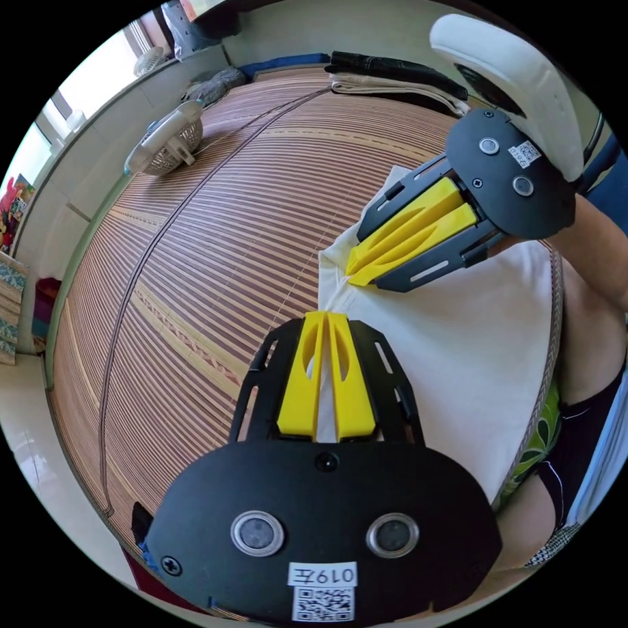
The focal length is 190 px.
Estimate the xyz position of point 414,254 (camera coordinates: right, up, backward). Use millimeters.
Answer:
(136, 81, -233)

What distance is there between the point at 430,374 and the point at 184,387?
0.509 meters

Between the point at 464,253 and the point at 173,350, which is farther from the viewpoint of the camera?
the point at 173,350

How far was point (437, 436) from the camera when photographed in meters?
0.269

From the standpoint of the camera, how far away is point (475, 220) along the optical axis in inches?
6.16

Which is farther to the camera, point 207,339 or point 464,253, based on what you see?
point 207,339

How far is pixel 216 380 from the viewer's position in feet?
1.156

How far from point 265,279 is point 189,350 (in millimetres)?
237

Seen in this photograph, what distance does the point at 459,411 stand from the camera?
27.3 centimetres

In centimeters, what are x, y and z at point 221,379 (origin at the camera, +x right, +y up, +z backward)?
(-18.7, -13.1, -35.1)

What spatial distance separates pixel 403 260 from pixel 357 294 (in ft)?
0.350

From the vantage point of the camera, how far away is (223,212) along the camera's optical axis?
473 millimetres

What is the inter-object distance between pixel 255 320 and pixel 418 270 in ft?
0.983

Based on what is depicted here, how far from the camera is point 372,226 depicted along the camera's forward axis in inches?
11.41

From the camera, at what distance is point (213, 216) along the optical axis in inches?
18.76

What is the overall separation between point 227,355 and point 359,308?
27.0cm

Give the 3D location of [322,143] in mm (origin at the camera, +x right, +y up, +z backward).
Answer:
(20, 563, -490)

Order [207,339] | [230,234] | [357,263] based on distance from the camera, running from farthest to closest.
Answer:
1. [230,234]
2. [207,339]
3. [357,263]

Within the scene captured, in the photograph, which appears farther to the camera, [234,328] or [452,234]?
[234,328]

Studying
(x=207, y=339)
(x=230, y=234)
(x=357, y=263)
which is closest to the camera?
(x=357, y=263)

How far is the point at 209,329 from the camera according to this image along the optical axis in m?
0.384

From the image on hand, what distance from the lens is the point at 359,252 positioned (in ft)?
1.045

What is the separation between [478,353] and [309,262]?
392mm
